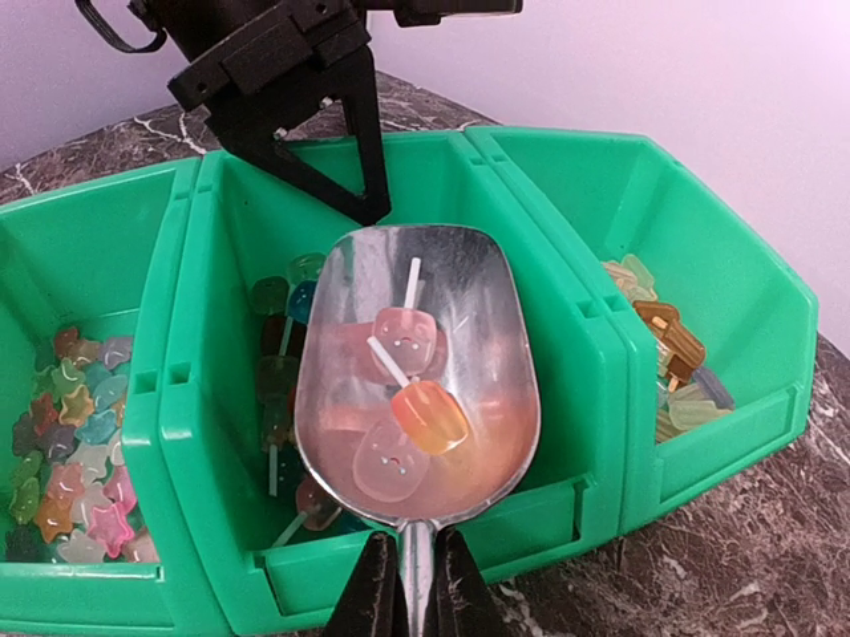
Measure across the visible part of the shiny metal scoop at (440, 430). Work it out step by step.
Actual size: about 5.4 cm
Edges: (295, 430), (538, 430)
Size in pixels = 538 - 295 = 243 px
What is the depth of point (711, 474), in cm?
13.6
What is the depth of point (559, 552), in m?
0.120
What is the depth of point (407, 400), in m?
0.099
